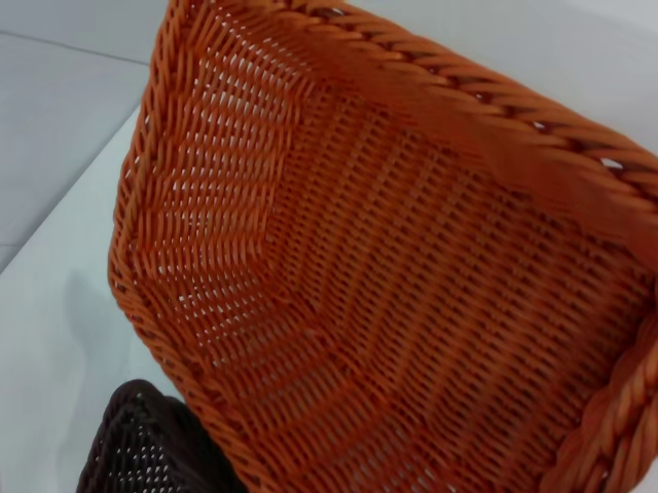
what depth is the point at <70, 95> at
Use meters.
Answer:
0.454 meters
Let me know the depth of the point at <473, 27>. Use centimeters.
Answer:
29.5 centimeters
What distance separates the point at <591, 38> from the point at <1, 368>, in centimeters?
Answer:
64.3 centimeters
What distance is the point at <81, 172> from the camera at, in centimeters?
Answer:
55.5 centimeters
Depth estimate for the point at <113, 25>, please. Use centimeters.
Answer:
40.1 centimeters
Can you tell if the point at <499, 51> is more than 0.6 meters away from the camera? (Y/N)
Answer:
N
